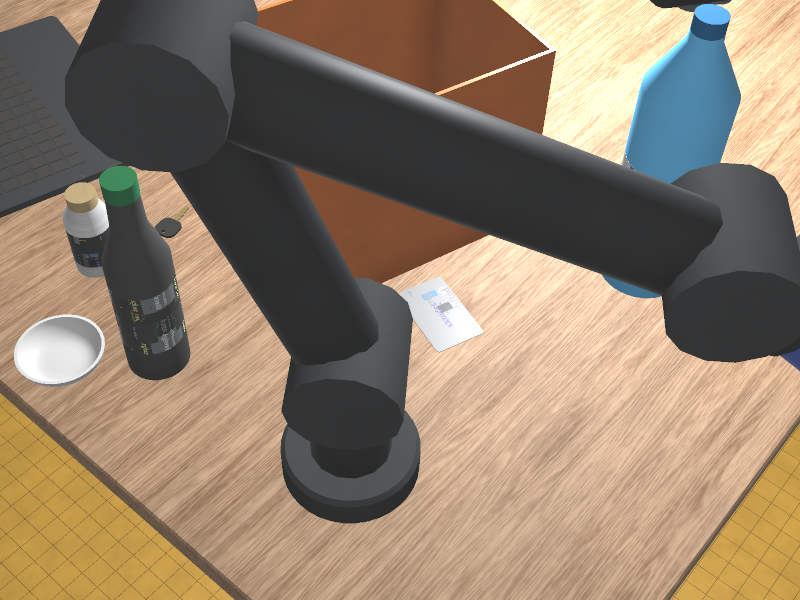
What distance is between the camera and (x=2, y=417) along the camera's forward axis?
2.044 metres

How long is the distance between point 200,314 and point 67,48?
470 mm

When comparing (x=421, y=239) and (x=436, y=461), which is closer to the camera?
(x=436, y=461)

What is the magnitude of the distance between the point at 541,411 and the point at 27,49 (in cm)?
79.4

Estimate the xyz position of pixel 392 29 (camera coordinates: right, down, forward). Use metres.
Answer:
(-0.008, -0.290, 1.154)

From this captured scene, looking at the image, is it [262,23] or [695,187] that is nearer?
[695,187]

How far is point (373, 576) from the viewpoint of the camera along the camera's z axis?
2.932 ft

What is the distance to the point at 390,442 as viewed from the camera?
923 millimetres

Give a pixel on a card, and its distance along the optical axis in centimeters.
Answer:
(440, 314), 108.2 centimeters

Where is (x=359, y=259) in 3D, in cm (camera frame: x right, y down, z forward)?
(-4.0, -4.0, 106.1)

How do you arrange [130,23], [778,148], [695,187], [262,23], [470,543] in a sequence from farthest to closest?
1. [778,148]
2. [262,23]
3. [470,543]
4. [695,187]
5. [130,23]

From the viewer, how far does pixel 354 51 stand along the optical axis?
1.145 meters

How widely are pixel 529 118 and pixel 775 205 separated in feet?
1.245

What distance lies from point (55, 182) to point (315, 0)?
35.5 centimetres

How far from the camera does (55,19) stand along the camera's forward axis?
4.511 feet

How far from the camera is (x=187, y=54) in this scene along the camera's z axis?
58.1 centimetres

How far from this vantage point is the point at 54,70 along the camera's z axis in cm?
130.6

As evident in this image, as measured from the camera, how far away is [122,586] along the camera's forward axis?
5.989ft
